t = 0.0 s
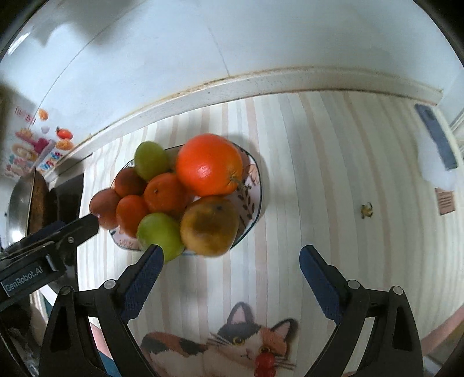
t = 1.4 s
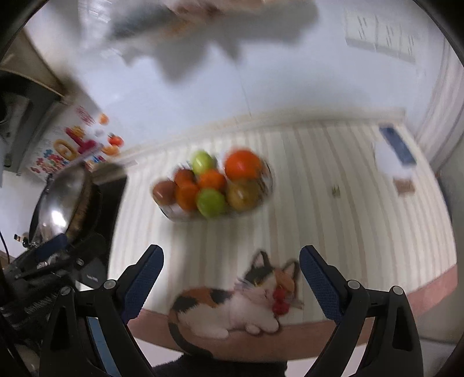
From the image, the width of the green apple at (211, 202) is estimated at 5.7 cm.
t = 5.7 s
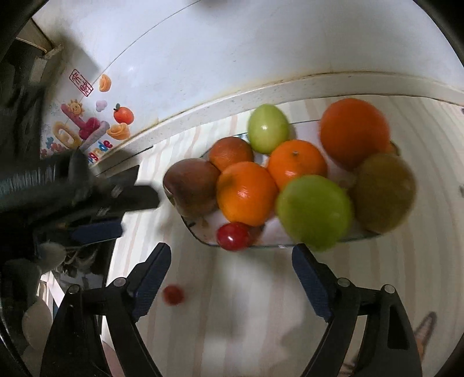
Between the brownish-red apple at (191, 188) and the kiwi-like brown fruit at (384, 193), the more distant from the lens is the brownish-red apple.
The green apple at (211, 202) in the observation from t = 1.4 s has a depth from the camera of 33.6 cm.
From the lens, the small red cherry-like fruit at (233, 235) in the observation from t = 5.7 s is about 14.9 cm away.
